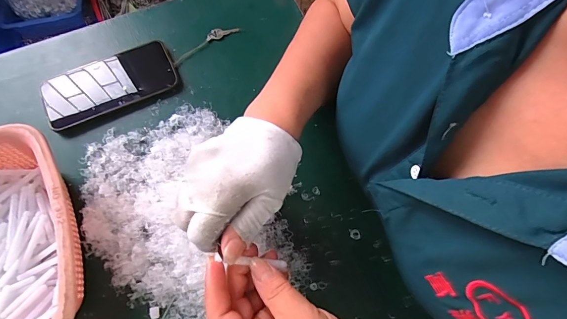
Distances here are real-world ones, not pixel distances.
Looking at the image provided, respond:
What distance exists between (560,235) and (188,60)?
1.341 feet

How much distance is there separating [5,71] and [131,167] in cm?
22.4

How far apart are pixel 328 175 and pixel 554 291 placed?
0.775 feet

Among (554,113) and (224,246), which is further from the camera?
(224,246)

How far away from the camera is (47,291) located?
32.9cm

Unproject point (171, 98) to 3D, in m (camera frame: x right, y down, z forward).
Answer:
(-0.142, -0.077, 0.419)

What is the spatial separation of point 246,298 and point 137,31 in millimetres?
368

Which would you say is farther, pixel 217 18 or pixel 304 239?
pixel 217 18

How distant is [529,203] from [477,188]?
0.086 ft

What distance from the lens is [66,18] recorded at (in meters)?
1.076

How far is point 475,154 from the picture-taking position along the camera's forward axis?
0.209 metres

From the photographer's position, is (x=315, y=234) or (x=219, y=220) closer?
(x=219, y=220)

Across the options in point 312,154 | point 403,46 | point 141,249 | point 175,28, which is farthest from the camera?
point 175,28

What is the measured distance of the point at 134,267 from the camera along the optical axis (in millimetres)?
343

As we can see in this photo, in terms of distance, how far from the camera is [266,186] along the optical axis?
26.4 cm

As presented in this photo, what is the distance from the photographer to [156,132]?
1.315ft

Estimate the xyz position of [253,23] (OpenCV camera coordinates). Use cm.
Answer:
(-4.2, -18.8, 45.8)

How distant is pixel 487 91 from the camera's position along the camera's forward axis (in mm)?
186

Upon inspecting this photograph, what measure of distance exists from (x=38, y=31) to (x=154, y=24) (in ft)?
3.036

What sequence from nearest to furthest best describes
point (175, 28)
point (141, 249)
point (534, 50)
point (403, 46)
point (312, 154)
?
point (534, 50) < point (403, 46) < point (141, 249) < point (312, 154) < point (175, 28)

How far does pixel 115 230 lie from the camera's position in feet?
1.162

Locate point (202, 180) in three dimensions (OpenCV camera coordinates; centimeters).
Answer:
(-6.5, 1.6, 26.5)

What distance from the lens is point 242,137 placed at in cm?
28.8
